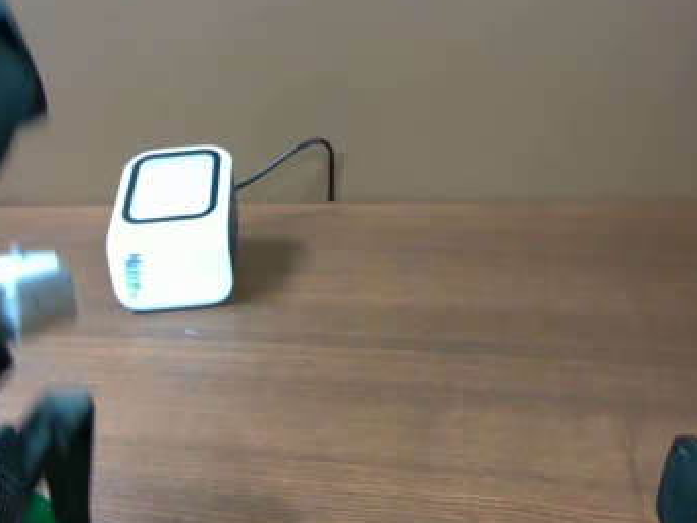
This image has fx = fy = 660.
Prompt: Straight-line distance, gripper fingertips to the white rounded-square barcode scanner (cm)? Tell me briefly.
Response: 40.7 centimetres.

